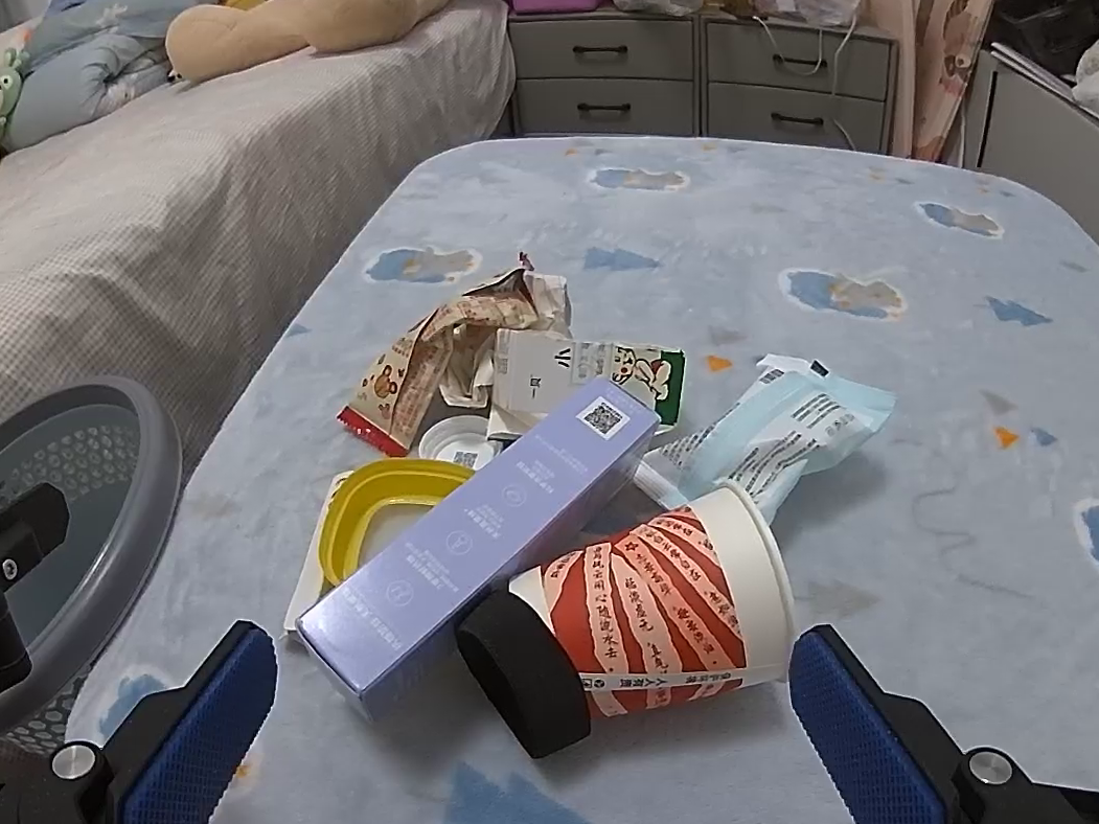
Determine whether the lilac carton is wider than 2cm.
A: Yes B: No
A
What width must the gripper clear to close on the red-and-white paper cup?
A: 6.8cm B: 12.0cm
A
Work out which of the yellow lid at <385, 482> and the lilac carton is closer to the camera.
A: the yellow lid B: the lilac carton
B
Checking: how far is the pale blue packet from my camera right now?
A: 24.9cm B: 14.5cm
A
